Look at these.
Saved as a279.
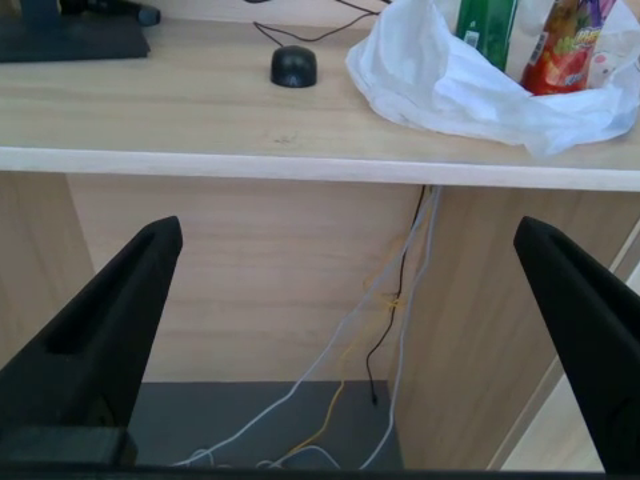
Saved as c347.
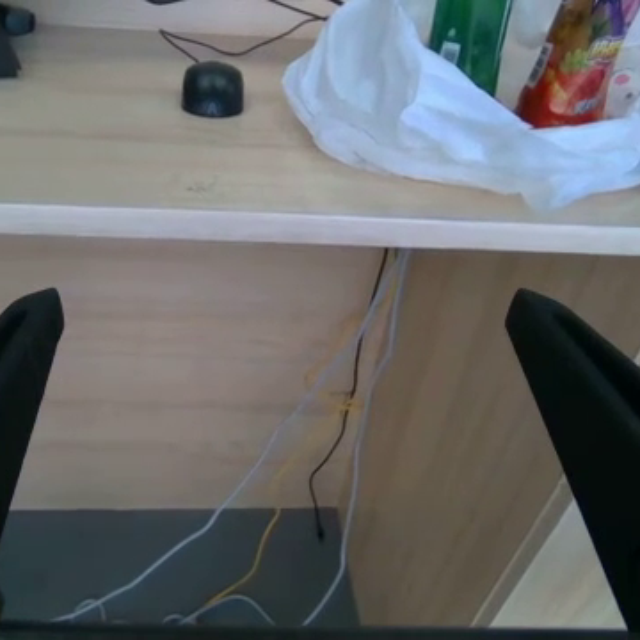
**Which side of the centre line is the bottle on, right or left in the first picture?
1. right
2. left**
1

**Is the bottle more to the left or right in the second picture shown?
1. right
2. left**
1

